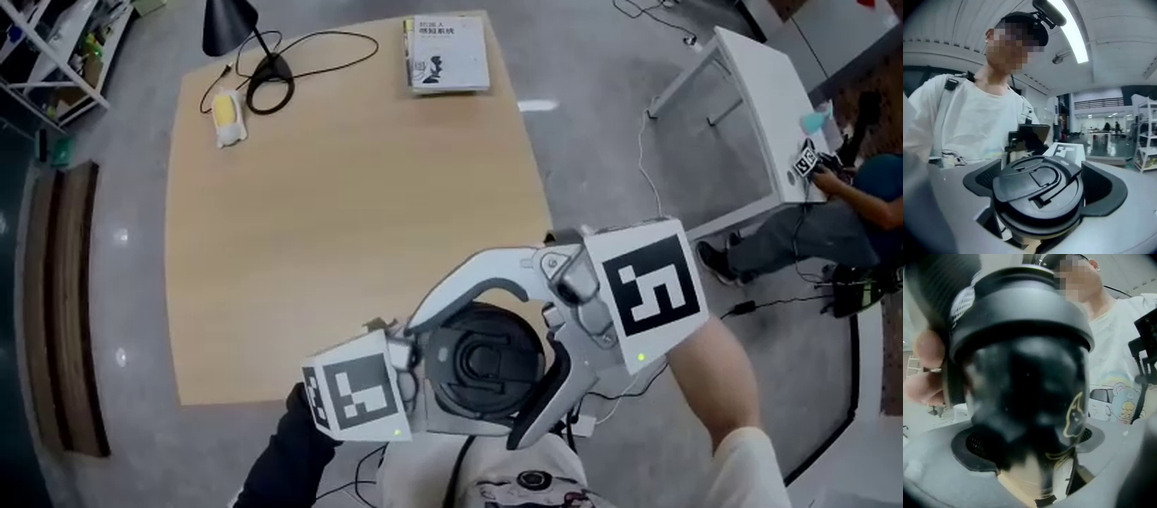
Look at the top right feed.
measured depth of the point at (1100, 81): 1.56 metres
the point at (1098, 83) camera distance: 1.62 metres
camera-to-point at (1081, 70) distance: 1.44 metres
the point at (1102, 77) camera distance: 1.37 metres
